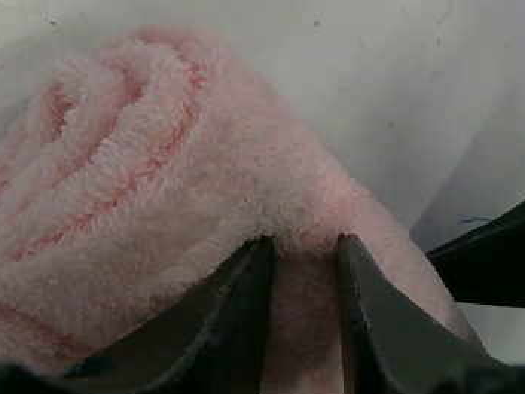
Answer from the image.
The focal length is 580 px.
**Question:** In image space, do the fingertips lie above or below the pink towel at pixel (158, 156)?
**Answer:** below

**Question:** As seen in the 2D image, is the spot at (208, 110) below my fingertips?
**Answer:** no

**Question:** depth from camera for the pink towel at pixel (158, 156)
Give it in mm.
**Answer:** 122 millimetres

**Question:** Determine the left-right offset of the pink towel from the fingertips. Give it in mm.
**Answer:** left by 29 millimetres

